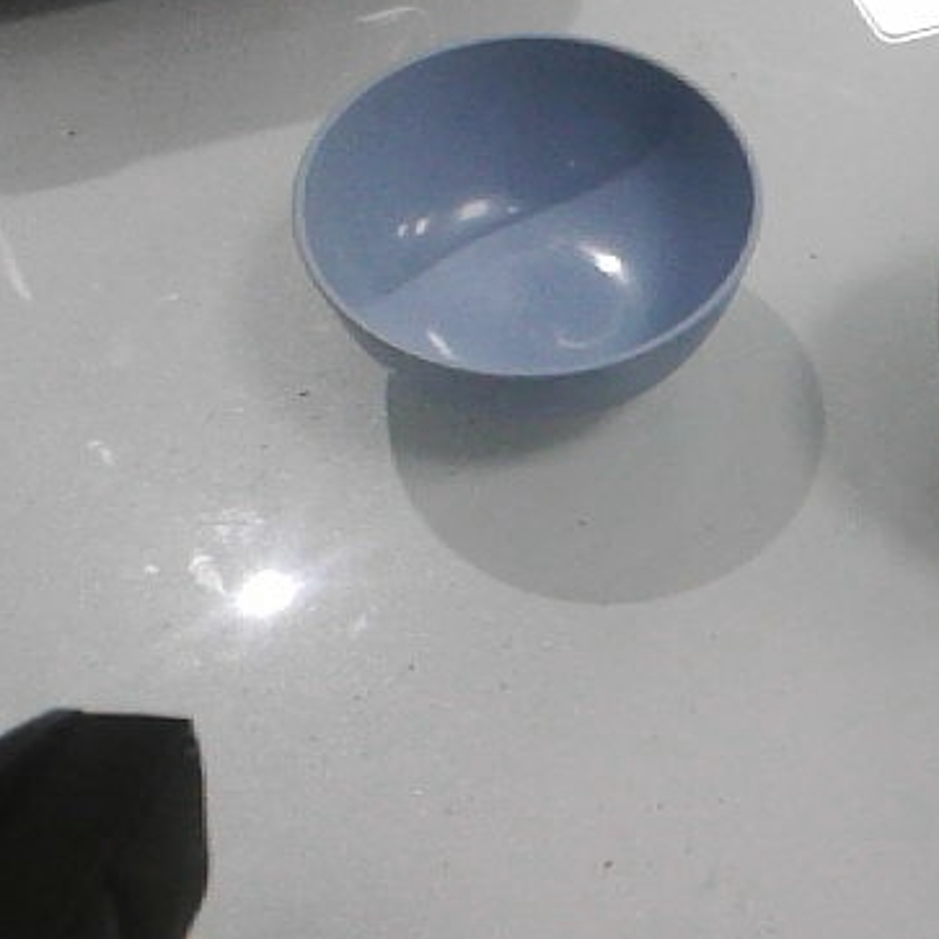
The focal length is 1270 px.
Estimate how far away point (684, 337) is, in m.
0.346
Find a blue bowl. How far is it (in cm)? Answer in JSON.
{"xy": [528, 208], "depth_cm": 42.8}
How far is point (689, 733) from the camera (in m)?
0.344
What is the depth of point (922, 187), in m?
0.449
